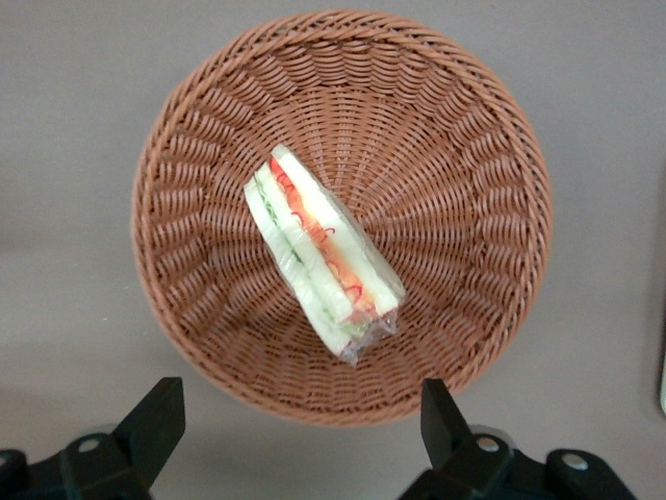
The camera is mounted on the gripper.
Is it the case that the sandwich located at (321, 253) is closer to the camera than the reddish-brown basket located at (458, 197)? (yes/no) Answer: Yes.
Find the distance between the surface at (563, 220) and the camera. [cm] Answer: 33.4 centimetres.
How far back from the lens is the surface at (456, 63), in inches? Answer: 10.1 inches.
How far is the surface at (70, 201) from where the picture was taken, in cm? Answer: 33.1 centimetres.
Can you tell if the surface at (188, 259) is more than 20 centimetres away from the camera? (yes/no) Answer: Yes.
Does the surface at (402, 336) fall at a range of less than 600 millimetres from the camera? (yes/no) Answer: Yes.
